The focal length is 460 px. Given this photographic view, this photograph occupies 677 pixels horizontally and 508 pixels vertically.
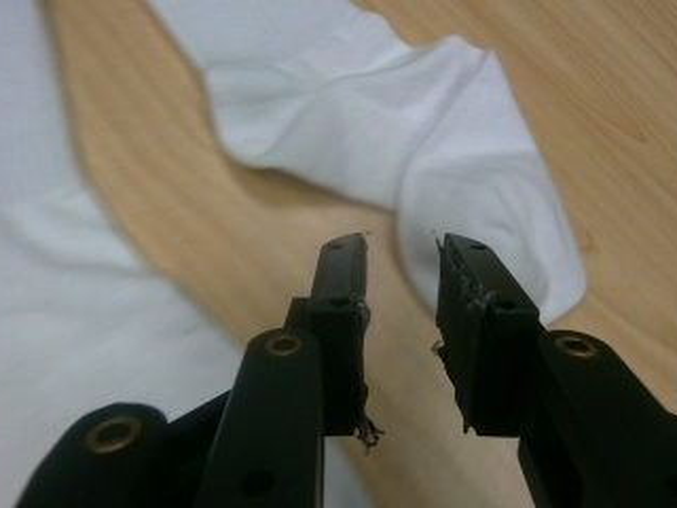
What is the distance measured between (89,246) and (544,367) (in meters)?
0.128

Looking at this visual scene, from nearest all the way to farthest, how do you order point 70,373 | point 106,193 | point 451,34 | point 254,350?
point 254,350, point 70,373, point 106,193, point 451,34

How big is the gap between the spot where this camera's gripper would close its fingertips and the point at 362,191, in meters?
0.056

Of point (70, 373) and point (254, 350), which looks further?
point (70, 373)

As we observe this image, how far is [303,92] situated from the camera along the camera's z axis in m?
0.169

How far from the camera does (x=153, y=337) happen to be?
13.2cm

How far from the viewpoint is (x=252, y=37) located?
0.579 ft

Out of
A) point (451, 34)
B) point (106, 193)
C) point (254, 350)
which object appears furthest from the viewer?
point (451, 34)

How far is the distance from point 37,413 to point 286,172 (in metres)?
0.100

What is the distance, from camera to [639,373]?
156 millimetres

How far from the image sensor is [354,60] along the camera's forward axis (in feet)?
0.594

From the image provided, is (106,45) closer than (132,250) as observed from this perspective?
No

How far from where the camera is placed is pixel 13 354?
126 millimetres

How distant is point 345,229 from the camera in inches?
6.19

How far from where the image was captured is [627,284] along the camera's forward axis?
0.552 feet

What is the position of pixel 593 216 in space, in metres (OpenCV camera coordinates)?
(0.100, -0.015, 0.177)

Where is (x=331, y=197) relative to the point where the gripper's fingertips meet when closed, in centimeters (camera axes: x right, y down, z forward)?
(-1.6, -2.6, 4.9)

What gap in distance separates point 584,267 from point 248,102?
5.39 inches

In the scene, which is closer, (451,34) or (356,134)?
(356,134)

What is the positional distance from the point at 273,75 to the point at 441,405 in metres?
0.128

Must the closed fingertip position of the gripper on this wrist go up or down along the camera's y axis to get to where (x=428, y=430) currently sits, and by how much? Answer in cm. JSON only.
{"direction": "down", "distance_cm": 4.7}

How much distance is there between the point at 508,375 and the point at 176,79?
15.1 centimetres

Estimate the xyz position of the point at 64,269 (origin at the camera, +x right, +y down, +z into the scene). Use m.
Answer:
(-0.078, 0.005, 0.134)

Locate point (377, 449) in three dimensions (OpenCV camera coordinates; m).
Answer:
(0.012, 0.057, 0.134)

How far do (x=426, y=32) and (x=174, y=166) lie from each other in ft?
0.396

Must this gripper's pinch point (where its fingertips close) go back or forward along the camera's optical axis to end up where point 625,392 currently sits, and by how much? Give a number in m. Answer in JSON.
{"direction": "back", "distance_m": 0.053}

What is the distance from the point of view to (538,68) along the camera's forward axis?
20.0 centimetres
